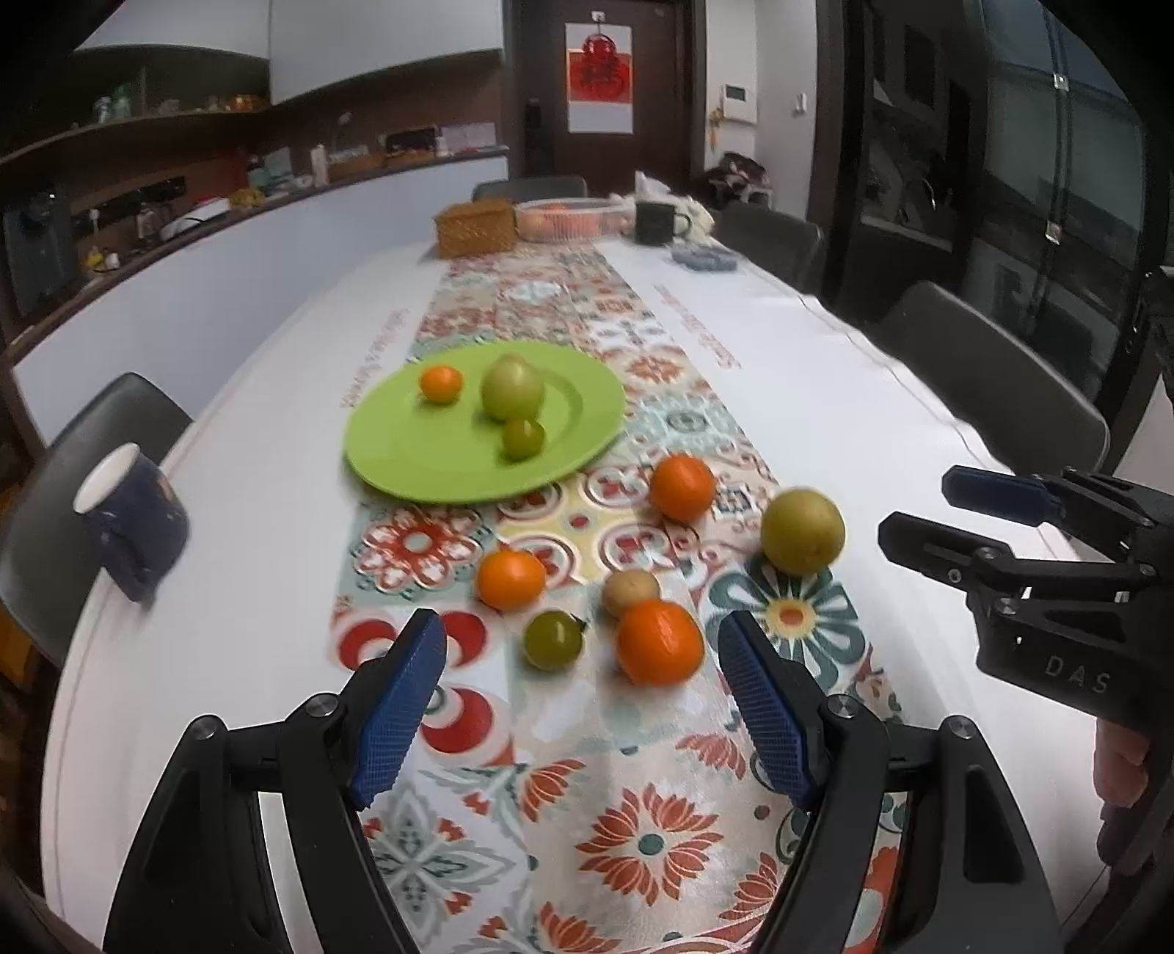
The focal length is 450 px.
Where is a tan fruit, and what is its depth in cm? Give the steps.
Location: (632, 593)
Opposite edges: (601, 602), (654, 577)
Apparent size = sqrt((654 - 601)**2 + (602 - 577)**2) = 59 px
True size ~ 2.8 cm
Depth = focal length * true size / apparent size = 450 * 2.8 / 59 = 21.4 cm
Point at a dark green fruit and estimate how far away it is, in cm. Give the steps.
Location: (554, 641)
Opposite edges: (522, 635), (583, 646)
Apparent size = sqrt((583 - 522)**2 + (646 - 635)**2) = 62 px
True size ~ 2.7 cm
Depth = focal length * true size / apparent size = 450 * 2.7 / 62 = 19.6 cm
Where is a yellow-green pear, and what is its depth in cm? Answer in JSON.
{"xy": [801, 530], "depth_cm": 20.9}
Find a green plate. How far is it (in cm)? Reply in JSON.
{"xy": [439, 468], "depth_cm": 30.0}
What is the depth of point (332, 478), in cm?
30.7
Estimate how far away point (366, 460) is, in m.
0.289
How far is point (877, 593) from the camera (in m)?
0.222
